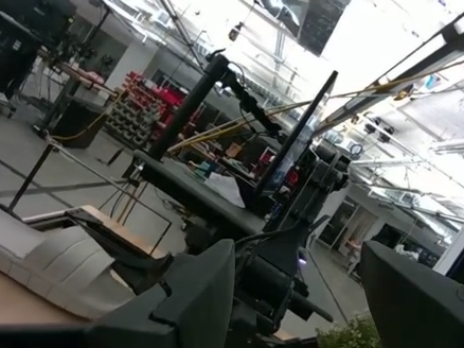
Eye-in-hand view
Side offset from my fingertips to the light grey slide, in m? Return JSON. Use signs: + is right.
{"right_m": -0.254}
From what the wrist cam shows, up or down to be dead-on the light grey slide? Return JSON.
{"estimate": "down"}
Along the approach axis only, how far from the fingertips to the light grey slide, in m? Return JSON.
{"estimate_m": 0.244}
